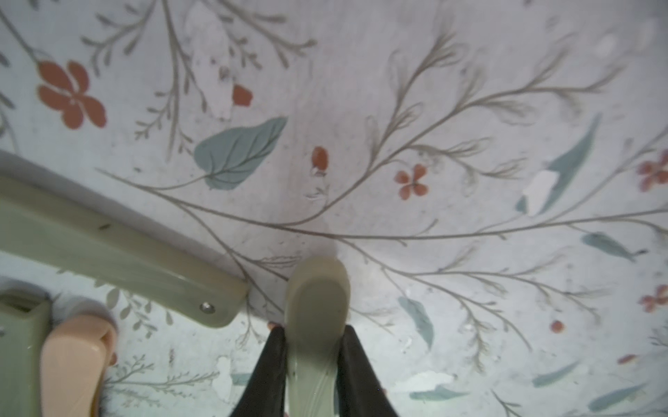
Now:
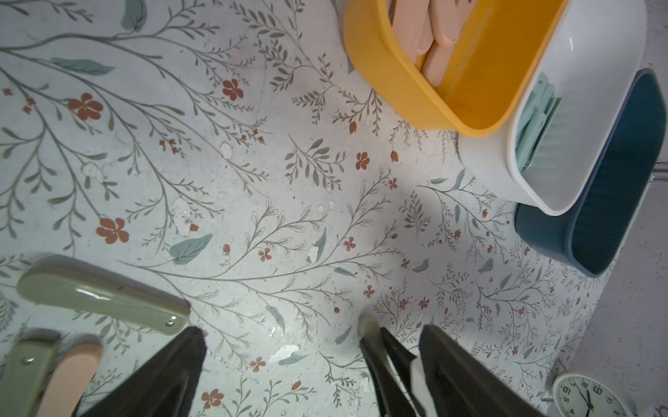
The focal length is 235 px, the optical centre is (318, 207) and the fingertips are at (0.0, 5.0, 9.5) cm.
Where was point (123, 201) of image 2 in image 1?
[71, 12]
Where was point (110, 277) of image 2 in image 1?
[94, 204]
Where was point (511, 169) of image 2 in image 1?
out of view
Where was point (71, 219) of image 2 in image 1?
out of view
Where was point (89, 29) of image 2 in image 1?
out of view
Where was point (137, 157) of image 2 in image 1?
out of view
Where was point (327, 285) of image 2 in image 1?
[553, 271]
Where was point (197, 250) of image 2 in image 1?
[253, 157]
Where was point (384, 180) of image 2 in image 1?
out of view
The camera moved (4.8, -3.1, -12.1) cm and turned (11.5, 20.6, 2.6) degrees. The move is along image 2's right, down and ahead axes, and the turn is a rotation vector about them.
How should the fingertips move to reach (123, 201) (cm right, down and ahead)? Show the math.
Same point in image 1: (71, 12)
Lens distortion: small
Without the rotation = (71, 12) rotated by (-11.5, -20.6, -2.6) degrees = (-150, 5)
Parallax in x = -150 - 123 = -273 px
Pixels from centre = -150 - 318 = -468 px
Depth = (focal length * move right - pixels from centre * move ahead) / parallax = (235 * 4.8 - (-468) * (-12.1)) / (-273) = (1128 - 5662.8) / (-273) = -4534.8 / (-273) = 16.6 cm
Right of the camera = (x - centre x) * depth / focal length = (123 - 318) * 16.6 / 235 = -13.8 cm
Down from the camera = (y - centre y) * depth / focal length = (201 - 207) * 16.6 / 235 = -0.4 cm
From the fingertips = (right, down, depth) - fingertips = (-13.8, -0.4, 16.6) - (0.0, 5.0, 9.5) = (-13.8, -5.4, 7.1) cm
Between the fingers? no
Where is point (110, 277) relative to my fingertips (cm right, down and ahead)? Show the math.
Same point in image 1: (94, 204)
Lens distortion: small
Without the rotation = (94, 204) rotated by (-11.5, -20.6, -2.6) degrees = (-182, 287)
Parallax in x = -182 - 110 = -292 px
Pixels from centre = -182 - 318 = -500 px
Depth = (focal length * move right - pixels from centre * move ahead) / parallax = (235 * 4.8 - (-500) * (-12.1)) / (-292) = (1128 - 6050) / (-292) = -4922 / (-292) = 16.9 cm
Right of the camera ≈ -15.0 cm
Down from the camera ≈ 4.7 cm
From the fingertips = (right, down, depth) - fingertips = (-15.0, 4.7, 16.9) - (0.0, 5.0, 9.5) = (-15.0, -0.3, 7.4) cm
Between the fingers? no
